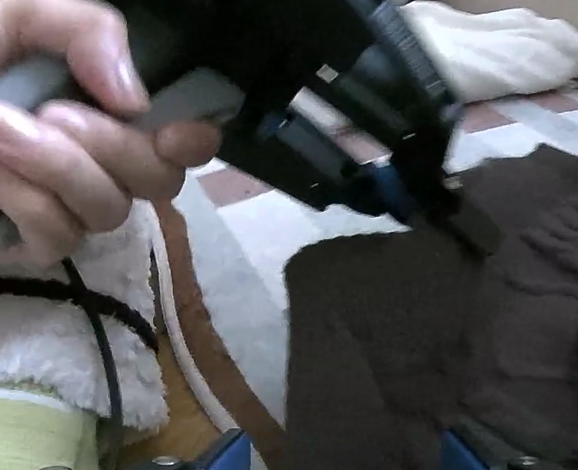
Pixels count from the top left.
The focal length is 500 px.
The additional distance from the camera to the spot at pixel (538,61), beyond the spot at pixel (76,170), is 41 centimetres.
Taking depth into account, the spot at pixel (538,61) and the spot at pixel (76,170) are 57 centimetres apart.
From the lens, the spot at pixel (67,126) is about 13 centimetres away.
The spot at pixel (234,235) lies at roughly 37 centimetres from the camera.
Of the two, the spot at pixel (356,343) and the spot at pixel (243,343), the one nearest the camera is the spot at pixel (356,343).
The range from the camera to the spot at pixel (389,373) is 23 centimetres.
